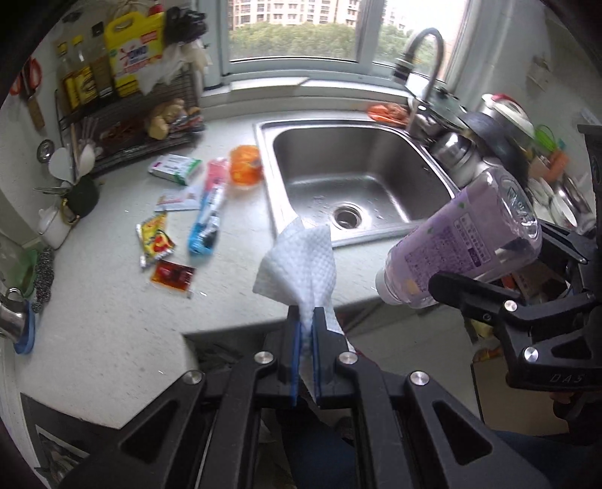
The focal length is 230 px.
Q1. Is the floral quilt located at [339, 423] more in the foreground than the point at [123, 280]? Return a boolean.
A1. I can't spot any floral quilt.

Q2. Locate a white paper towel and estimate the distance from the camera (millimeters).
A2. [297, 260], 134 mm

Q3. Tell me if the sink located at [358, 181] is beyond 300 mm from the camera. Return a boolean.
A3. True

